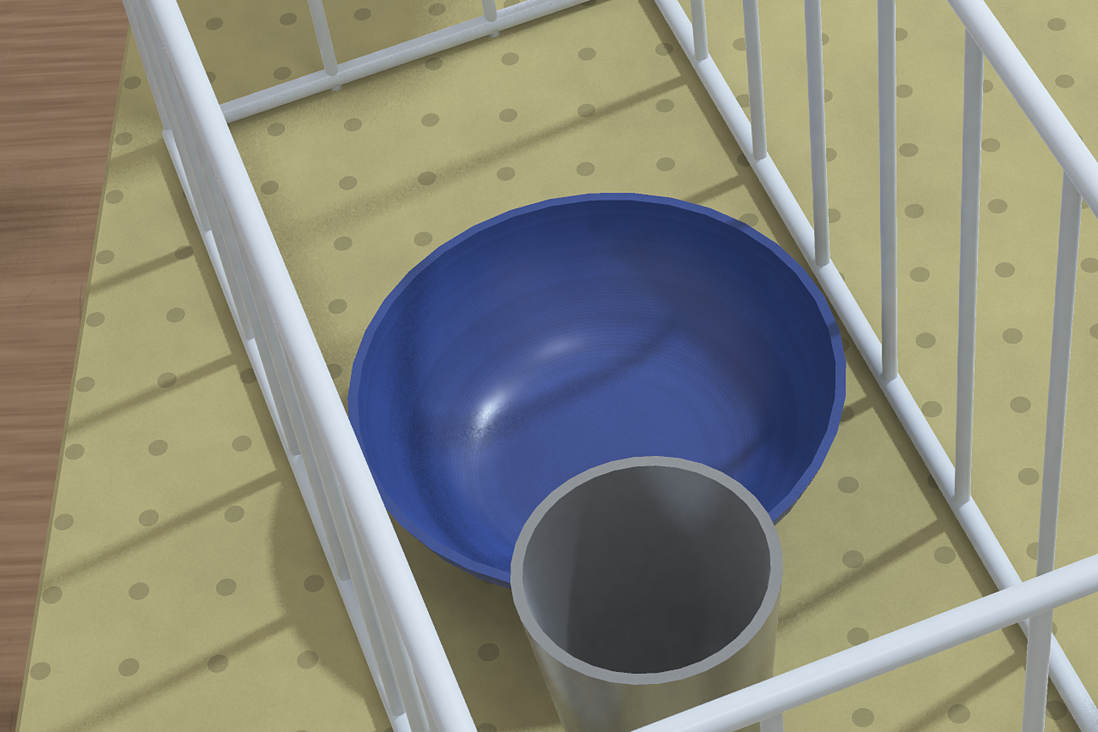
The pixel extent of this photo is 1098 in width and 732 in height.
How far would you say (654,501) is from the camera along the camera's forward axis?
68.5 centimetres

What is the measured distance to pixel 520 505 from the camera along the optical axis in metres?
0.804

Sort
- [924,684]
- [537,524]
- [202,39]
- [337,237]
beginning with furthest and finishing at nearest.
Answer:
[202,39] > [337,237] > [924,684] > [537,524]

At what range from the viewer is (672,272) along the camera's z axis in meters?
0.828

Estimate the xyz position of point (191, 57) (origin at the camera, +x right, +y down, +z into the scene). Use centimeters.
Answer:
(-8.6, -7.5, 64.4)

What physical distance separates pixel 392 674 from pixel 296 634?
2.23 inches

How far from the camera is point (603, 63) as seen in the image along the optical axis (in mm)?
920

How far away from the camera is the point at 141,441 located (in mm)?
840

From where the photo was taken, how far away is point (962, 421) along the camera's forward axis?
2.463ft

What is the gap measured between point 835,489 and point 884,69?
5.87 inches

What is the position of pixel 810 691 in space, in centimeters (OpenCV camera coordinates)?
(5.1, 6.3, 51.9)

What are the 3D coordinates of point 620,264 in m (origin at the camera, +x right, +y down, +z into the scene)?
(0.022, -0.032, 0.832)

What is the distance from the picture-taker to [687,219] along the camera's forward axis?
81.8 centimetres

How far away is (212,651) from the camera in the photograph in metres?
0.789

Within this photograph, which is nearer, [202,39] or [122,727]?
[122,727]

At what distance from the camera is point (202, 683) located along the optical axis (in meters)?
0.782

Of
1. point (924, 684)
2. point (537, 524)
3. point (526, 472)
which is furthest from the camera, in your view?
point (526, 472)

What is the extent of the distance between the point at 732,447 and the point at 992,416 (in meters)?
0.080

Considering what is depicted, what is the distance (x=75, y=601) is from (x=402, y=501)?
0.359 feet

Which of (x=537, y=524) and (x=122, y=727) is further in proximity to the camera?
(x=122, y=727)

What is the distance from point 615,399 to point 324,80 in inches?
6.88

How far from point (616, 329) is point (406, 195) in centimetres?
10.1

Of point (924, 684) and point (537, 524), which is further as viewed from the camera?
point (924, 684)
